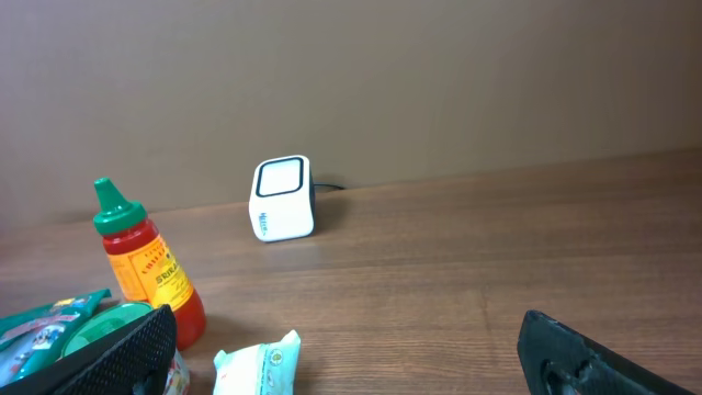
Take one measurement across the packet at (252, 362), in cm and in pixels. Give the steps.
Physical size ≈ 6.9 cm
Edges: (214, 362), (296, 362)
Size in the image = 296 - 214 = 82 px
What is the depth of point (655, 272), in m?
0.337
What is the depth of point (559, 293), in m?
0.335
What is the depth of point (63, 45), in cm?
58.2
